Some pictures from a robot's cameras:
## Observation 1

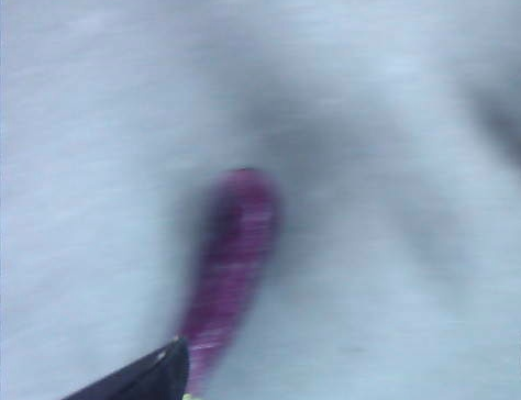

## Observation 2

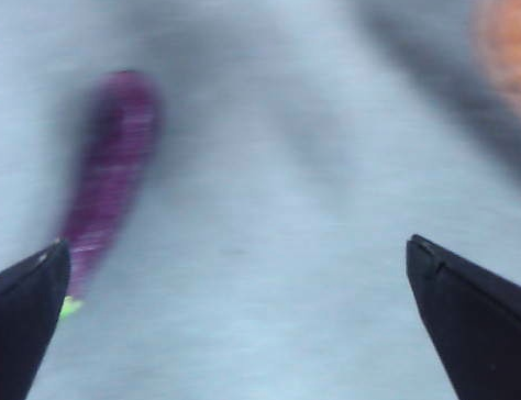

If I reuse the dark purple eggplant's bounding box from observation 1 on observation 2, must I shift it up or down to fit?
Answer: up
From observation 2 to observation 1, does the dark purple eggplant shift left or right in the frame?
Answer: right
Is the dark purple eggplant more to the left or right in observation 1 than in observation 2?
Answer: right
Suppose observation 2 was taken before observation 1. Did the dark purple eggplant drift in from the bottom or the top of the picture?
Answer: the top
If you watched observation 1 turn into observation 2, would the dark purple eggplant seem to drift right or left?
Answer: left
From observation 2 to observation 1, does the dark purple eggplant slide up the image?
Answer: no
